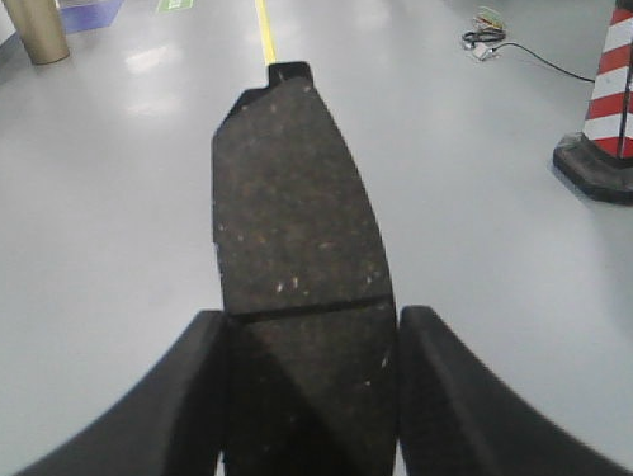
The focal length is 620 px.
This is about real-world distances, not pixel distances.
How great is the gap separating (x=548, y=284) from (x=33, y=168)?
2084mm

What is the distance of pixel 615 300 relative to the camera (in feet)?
4.85

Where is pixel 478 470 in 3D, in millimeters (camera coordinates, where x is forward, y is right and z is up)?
(79, 20, -28)

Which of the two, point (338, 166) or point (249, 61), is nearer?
point (338, 166)

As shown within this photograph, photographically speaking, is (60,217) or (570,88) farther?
(570,88)

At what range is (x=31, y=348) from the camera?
5.504 feet

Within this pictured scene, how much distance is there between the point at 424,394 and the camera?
0.11 m

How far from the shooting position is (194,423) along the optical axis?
9.8 centimetres

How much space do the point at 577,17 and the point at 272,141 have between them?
325.6 cm

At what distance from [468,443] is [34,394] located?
1652mm

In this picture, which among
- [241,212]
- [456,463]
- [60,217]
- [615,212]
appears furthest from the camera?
[60,217]

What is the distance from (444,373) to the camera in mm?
100

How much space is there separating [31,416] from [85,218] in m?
0.86

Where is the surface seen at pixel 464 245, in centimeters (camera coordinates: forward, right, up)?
(172.6, 40.8, -2.0)

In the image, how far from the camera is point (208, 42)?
3.62 metres

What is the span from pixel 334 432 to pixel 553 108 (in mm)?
2383

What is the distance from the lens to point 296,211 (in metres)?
0.12

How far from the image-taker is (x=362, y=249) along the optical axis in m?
0.12

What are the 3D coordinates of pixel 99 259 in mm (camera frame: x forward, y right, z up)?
(1964, -675, -66)

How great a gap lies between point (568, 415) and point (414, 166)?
41.11 inches

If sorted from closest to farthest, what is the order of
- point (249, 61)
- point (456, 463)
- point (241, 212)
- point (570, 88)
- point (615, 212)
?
point (456, 463), point (241, 212), point (615, 212), point (570, 88), point (249, 61)

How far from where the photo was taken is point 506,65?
2.65 meters

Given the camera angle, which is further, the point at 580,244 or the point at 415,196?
the point at 415,196
